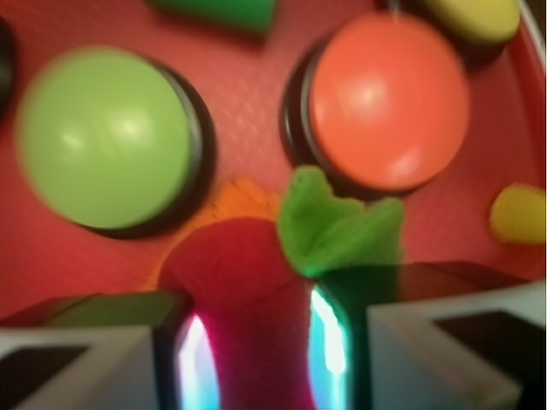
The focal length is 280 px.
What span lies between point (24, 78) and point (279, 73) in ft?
0.44

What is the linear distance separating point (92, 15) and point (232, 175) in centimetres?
11.1

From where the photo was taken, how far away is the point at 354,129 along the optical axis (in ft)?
0.38

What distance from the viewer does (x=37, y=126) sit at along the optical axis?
0.349 feet

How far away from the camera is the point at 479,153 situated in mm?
155

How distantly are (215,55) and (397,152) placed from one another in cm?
10.1

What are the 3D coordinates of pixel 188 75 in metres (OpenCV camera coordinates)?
(-0.036, -0.068, 0.141)

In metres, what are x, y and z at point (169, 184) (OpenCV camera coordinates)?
(-0.037, -0.010, 0.114)

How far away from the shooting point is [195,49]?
140 mm

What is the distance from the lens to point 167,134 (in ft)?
0.37

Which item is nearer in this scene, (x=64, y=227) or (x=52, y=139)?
(x=52, y=139)

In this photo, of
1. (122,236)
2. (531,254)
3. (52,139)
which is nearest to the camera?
(52,139)

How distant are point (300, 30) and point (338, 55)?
4.5 centimetres

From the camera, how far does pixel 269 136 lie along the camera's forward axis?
0.478 ft

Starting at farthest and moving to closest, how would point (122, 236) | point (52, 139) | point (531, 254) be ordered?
point (531, 254) → point (122, 236) → point (52, 139)

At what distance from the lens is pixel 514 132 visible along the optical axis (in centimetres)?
15.7

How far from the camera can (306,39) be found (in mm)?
144

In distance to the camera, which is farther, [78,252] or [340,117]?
[78,252]

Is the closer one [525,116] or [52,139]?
[52,139]

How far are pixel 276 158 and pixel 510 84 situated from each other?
15.5cm

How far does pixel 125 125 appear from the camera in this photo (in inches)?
4.30

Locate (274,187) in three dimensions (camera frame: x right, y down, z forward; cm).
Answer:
(0.8, -1.1, 14.7)

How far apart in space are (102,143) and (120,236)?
0.05 metres
